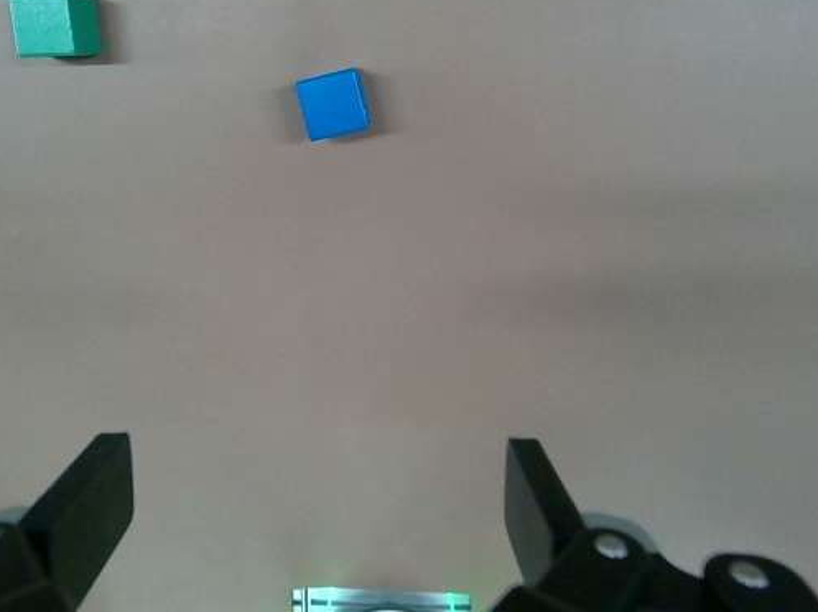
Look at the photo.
From fingertips to the blue block @ column 333, row 101, what's the distance? No need to be exact. 382 millimetres.
